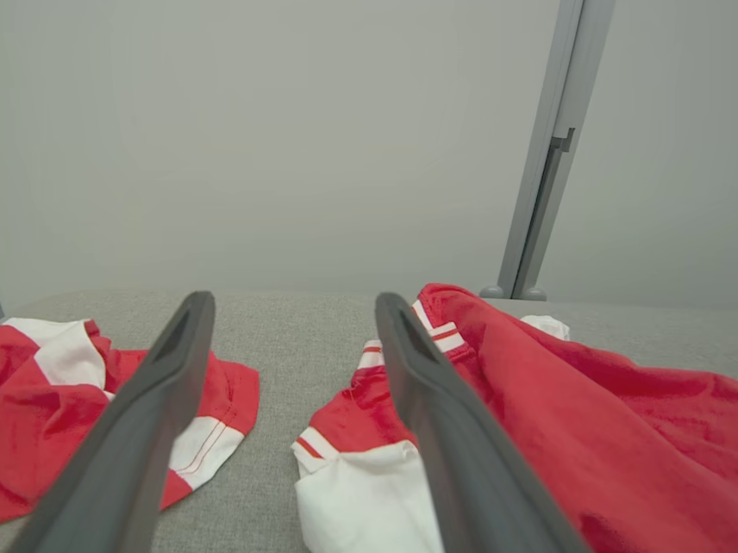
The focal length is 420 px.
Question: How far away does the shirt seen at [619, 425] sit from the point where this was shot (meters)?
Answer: About 0.223 meters.

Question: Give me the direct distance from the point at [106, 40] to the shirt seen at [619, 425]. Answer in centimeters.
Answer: 73.2 centimeters or so.

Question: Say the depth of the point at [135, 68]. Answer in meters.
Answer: Roughly 0.577 meters.

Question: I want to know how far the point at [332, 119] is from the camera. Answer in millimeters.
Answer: I'd estimate 627 millimeters.

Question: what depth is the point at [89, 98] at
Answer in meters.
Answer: 0.588 meters, roughly.

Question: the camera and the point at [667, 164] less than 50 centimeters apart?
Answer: Nope

